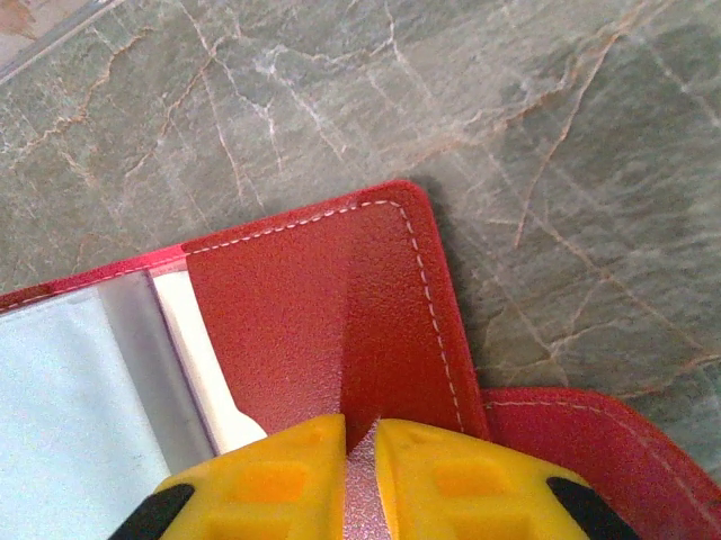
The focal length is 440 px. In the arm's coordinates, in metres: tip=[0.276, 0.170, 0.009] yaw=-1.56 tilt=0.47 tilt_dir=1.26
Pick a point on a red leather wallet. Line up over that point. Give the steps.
Red leather wallet: pixel (327, 300)
Spot straight below the gripper: (366, 431)
Gap right in the image ≈ -0.007 m
Gap up in the image ≈ 0.030 m
Image right, in the arm's axes = (cos(yaw), sin(yaw)) = (cos(-1.56), sin(-1.56)) = (0.011, -1.000)
Image up, in the arm's axes = (-sin(yaw), cos(yaw)) = (1.000, 0.011)
Move = gap right · image right + gap up · image up = -0.007 · (0.011, -1.000) + 0.030 · (1.000, 0.011) = (0.030, 0.007) m
New position = tip + move = (0.276, 0.170) + (0.030, 0.007) = (0.306, 0.177) m
Distance to move = √(0.030² + 0.007²) = 0.031 m
Already lined up (within 0.02 m)? 0.031 ≥ 0.02, so no
